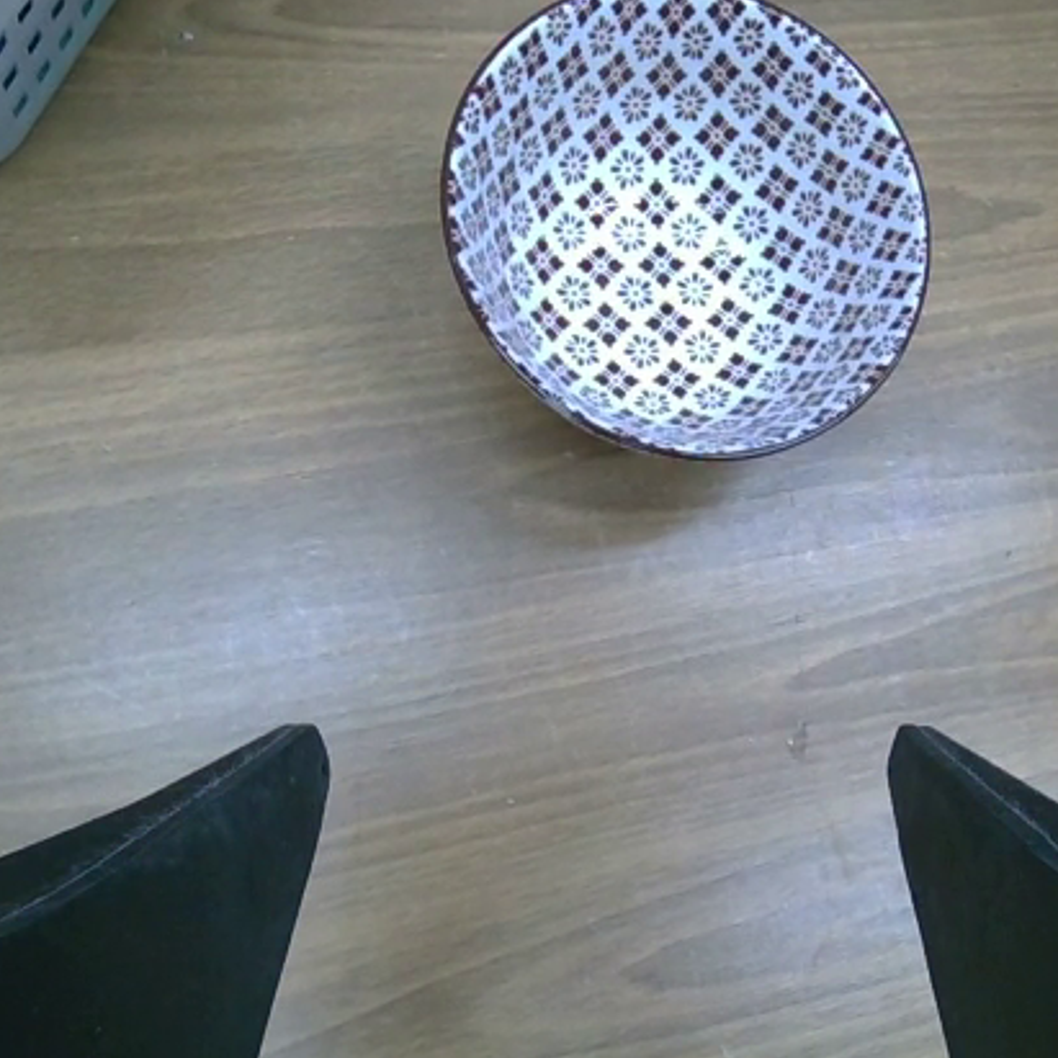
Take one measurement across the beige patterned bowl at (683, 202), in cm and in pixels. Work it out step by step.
Actual span ≈ 11.4 cm
Edges: (446, 226), (925, 226)
Apparent span = 925 - 446 = 479 px
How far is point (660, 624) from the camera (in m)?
0.284
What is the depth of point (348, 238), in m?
0.276
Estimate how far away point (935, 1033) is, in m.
0.288
